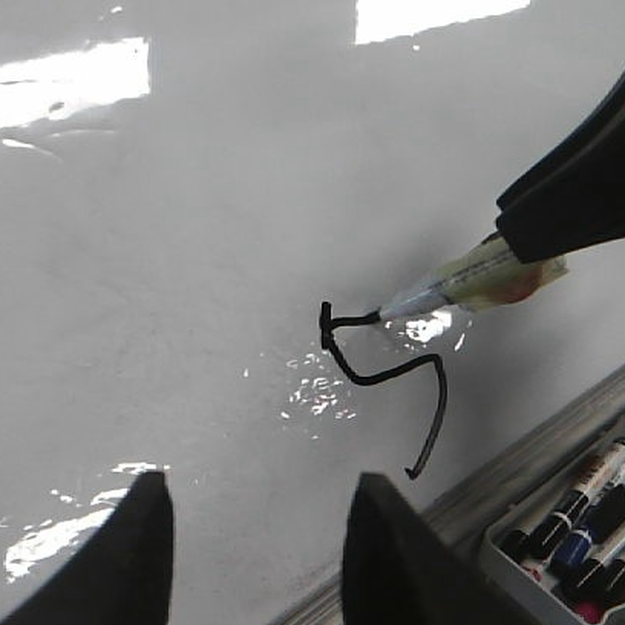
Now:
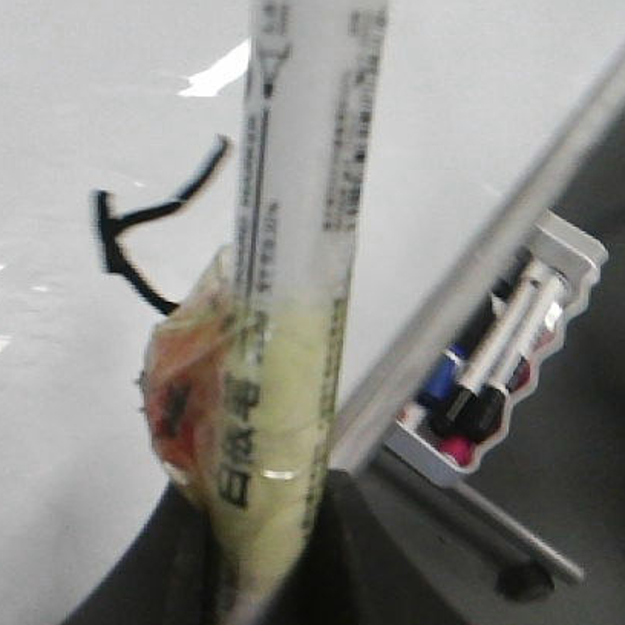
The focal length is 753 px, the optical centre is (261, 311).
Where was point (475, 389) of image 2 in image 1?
[605, 562]
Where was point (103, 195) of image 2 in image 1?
[327, 299]
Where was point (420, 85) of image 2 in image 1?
hidden
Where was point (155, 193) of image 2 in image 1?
[357, 305]
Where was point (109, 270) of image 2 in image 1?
[326, 341]
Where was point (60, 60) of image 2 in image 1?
[314, 225]
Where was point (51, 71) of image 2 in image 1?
[308, 229]
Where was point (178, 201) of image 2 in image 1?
[370, 312]
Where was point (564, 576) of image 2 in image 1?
out of view
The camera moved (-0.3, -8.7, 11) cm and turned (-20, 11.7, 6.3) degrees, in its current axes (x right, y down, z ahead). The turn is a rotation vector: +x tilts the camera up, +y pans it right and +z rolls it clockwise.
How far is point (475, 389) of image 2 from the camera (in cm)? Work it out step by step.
Match in image 1: (605, 562)
Lens distortion: small
Without the rotation = (605, 562) rotated by (20, -11.7, -6.3) degrees = (430, 256)
Parallax in y = 256 − 389 = -133 px
Pixels from centre = 256 − 311 = -55 px
Depth = (focal length × move down − pixels from centre × move ahead) ÷ parallax = (753 × (-8.7) − (-55) × 11) ÷ (-133) = (-6551.1 − (-605)) ÷ (-133) = -5946.1 ÷ (-133) = 44.7 cm
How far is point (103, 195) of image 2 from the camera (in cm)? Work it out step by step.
Match in image 1: (327, 299)
Lens distortion: small
Without the rotation = (327, 299) rotated by (20, -11.7, -6.3) degrees = (153, 23)
Parallax in y = 23 − 195 = -172 px
Pixels from centre = 23 − 311 = -288 px
Depth = (focal length × move down − pixels from centre × move ahead) ÷ parallax = (753 × (-8.7) − (-288) × 11) ÷ (-172) = (-6551.1 − (-3168)) ÷ (-172) = -3383.1 ÷ (-172) = 19.7 cm
